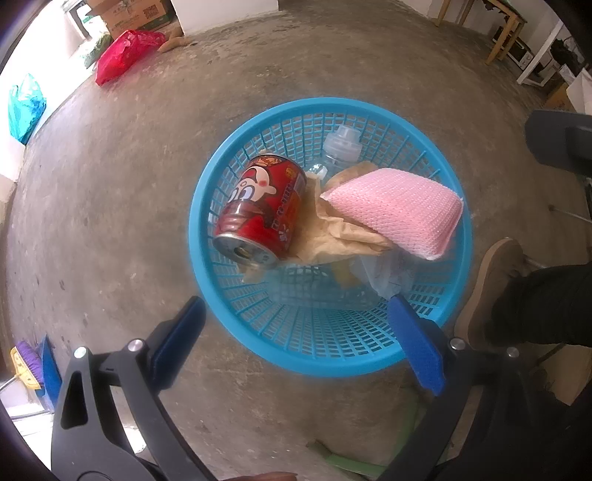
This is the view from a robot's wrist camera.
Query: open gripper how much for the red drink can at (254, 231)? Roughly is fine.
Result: Around 57mm.
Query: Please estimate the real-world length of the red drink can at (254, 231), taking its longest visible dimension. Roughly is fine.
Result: Around 99mm.
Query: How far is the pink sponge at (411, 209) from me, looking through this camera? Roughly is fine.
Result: Around 147mm.
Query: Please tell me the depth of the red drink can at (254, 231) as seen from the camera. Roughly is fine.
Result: Around 161mm.
